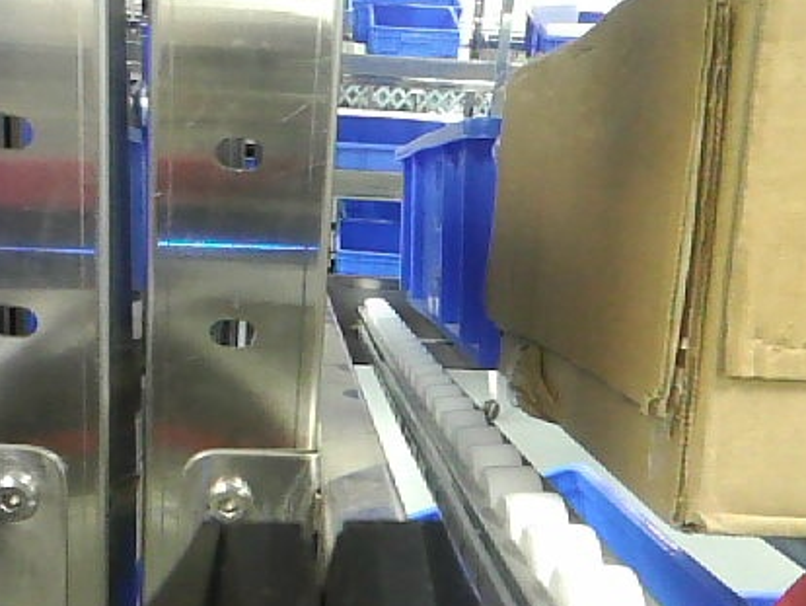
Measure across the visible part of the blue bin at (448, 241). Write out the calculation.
Actual span ≈ 16.4 cm
Endpoints: (448, 125), (448, 332)
Span in pixels = 332 - 125 = 207 px
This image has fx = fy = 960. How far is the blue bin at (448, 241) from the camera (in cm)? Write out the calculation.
Depth = focal length · actual span / span in pixels = 960 · 16.4 / 207 = 76.1 cm
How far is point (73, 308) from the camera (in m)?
0.250
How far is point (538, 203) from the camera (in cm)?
47.2
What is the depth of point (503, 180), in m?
0.548
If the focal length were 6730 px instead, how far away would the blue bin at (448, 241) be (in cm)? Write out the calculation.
Depth = focal length · actual span / span in pixels = 6730 · 16.4 / 207 = 533.2 cm
